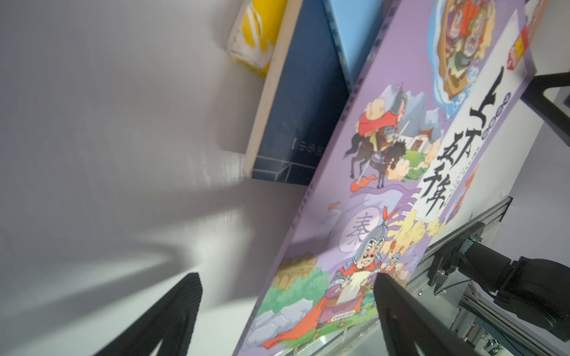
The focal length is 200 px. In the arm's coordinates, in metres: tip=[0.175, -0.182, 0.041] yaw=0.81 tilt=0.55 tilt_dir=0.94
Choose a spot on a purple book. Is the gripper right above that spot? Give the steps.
Purple book: at (436, 93)
Where the gripper would land: (281, 275)
Offset right in the picture ≈ 0.091 m
Offset up in the picture ≈ 0.078 m
Picture right, in the arm's axes = (cos(yaw), sin(yaw)) = (cos(0.81), sin(0.81)) = (0.689, 0.724)
Picture up, in the arm's axes = (-sin(yaw), cos(yaw)) = (-0.724, 0.689)
Move = offset right × picture right + offset up × picture up = 0.091 × (0.689, 0.724) + 0.078 × (-0.724, 0.689) = (0.006, 0.120) m
Target = tip + move = (0.175, -0.182) + (0.006, 0.120) = (0.181, -0.062) m
Length of the move = √(0.006² + 0.120²) = 0.120 m
Lined up (within 0.02 m)? 0.120 ≥ 0.02, so no
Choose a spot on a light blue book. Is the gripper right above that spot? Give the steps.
Light blue book: at (355, 16)
Where the gripper would land: (281, 275)
Offset right in the picture ≈ 0.033 m
Offset up in the picture ≈ 0.105 m
Picture right, in the arm's axes = (cos(yaw), sin(yaw)) = (cos(0.81), sin(0.81)) = (0.689, 0.724)
Picture up, in the arm's axes = (-sin(yaw), cos(yaw)) = (-0.724, 0.689)
Move = offset right × picture right + offset up × picture up = 0.033 × (0.689, 0.724) + 0.105 × (-0.724, 0.689) = (-0.053, 0.096) m
Target = tip + move = (0.175, -0.182) + (-0.053, 0.096) = (0.122, -0.086) m
Length of the move = √((-0.053)² + 0.096²) = 0.110 m
Lined up (within 0.02 m)? 0.110 ≥ 0.02, so no
